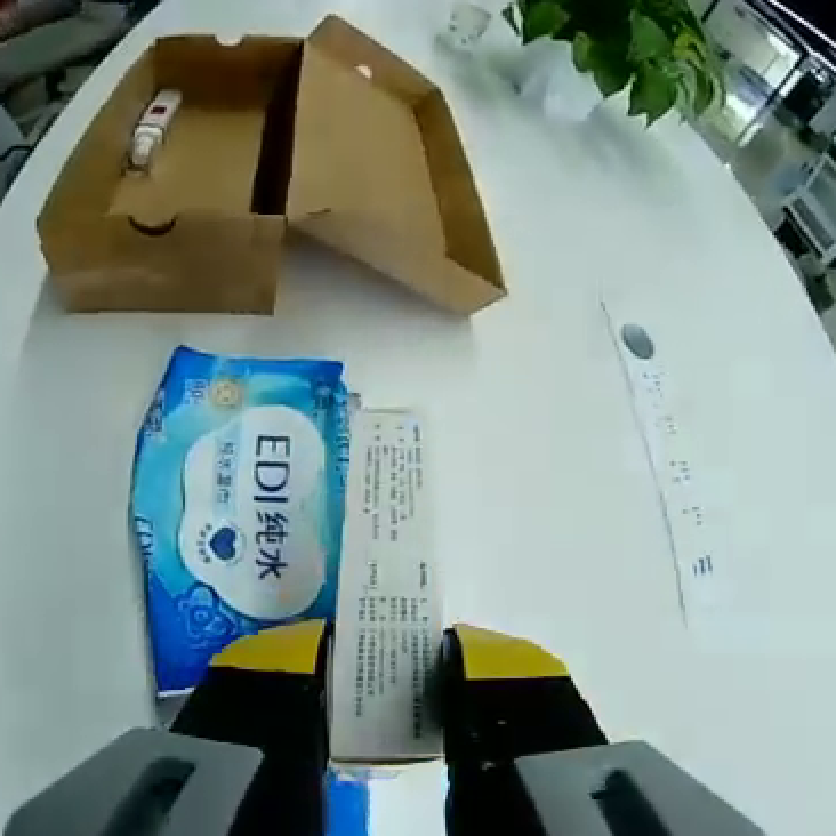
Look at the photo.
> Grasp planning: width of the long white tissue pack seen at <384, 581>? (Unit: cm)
About 2.5cm.
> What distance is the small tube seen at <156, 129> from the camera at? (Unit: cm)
It's roughly 35.1cm from the lens.
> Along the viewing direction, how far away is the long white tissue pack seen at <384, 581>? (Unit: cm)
Its depth is about 12.0cm.
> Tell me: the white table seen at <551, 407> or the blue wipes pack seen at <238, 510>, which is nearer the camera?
The blue wipes pack is closer to the camera.
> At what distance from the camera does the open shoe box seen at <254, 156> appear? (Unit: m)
0.394m or so.
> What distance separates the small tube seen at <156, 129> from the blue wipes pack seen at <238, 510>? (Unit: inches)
13.9in
